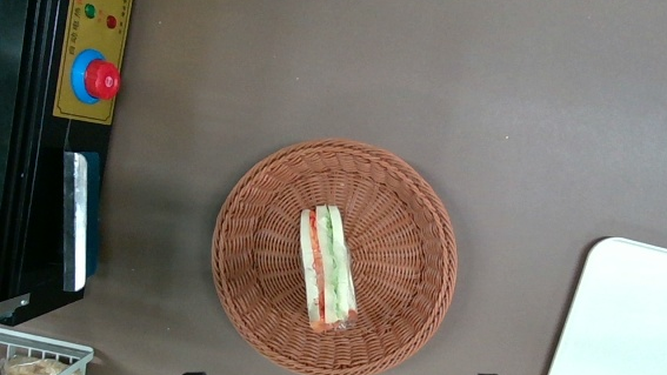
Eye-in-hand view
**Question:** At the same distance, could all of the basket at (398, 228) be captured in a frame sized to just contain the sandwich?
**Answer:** No

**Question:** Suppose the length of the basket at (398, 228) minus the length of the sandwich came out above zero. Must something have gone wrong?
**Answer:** No

